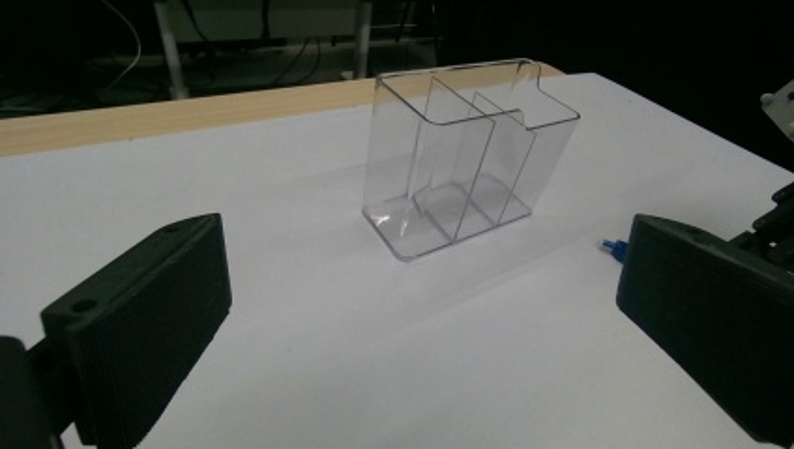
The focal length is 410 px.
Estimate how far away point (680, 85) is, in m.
0.791
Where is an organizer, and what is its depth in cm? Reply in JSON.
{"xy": [470, 131], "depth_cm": 21.3}
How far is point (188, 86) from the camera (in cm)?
164.0
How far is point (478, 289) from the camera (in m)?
0.257
